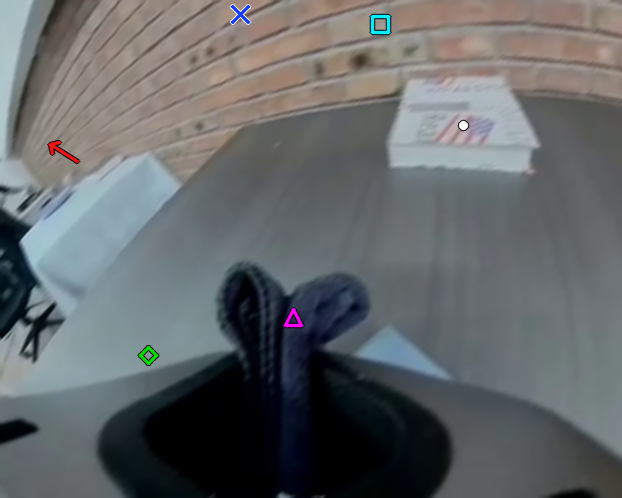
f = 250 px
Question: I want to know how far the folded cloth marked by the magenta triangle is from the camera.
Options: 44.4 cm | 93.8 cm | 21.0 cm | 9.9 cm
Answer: 9.9 cm

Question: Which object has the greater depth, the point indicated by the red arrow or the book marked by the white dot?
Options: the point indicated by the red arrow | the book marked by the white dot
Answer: the point indicated by the red arrow

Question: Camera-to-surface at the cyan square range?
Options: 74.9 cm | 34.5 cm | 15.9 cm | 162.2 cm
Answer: 34.5 cm

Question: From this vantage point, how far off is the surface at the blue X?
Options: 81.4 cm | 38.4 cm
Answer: 38.4 cm

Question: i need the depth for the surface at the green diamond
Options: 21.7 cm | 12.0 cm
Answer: 21.7 cm

